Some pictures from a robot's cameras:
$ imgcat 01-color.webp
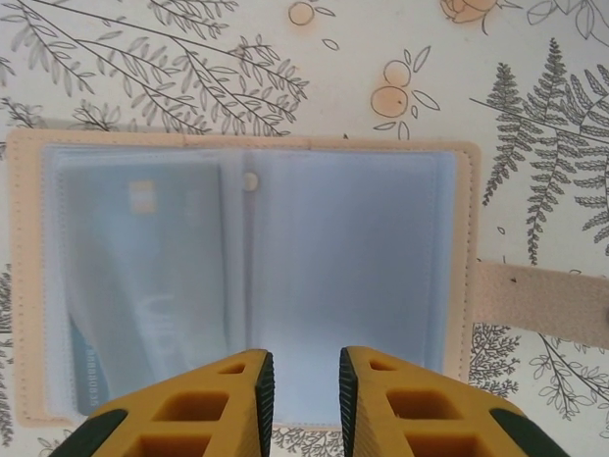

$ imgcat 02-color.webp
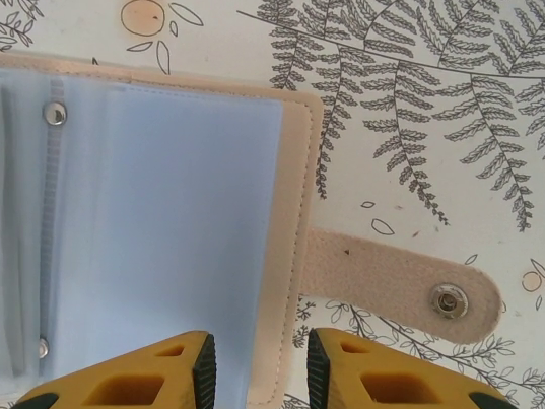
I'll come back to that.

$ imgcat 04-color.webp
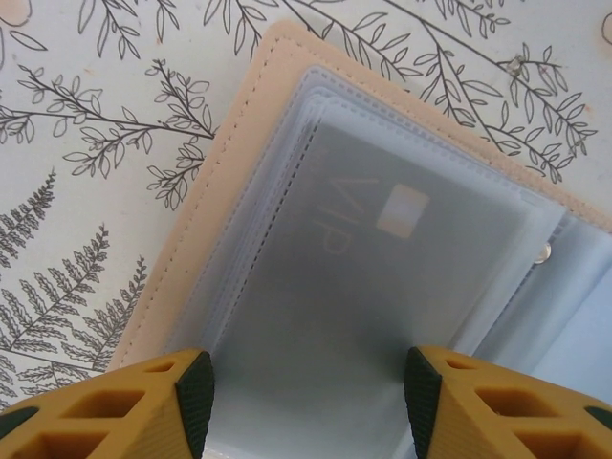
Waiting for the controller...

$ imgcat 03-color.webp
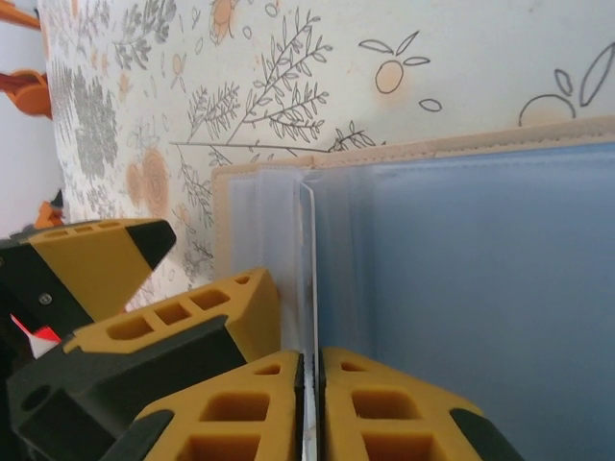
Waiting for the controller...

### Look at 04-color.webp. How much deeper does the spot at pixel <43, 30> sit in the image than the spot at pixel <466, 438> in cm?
2.7 cm

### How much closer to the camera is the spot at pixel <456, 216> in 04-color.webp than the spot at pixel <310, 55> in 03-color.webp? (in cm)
2.7 cm

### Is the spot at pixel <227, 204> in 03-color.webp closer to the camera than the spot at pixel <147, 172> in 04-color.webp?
no

